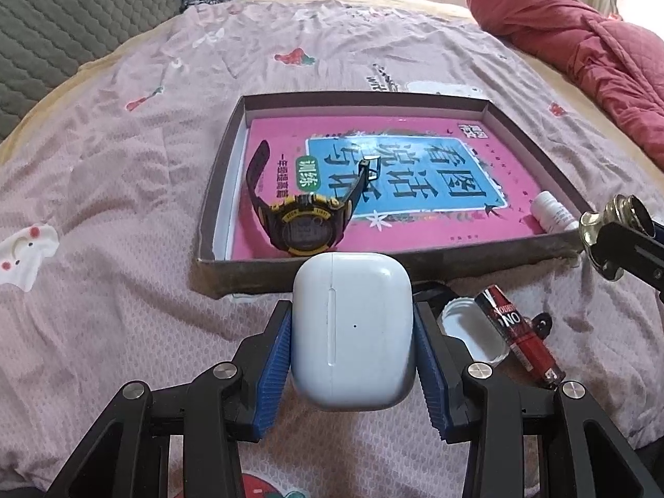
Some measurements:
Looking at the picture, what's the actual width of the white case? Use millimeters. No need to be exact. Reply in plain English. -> The white case: about 41mm.
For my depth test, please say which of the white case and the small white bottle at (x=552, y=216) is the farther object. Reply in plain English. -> The small white bottle.
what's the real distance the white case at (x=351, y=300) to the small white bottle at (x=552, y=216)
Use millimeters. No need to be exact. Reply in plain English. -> ~204mm
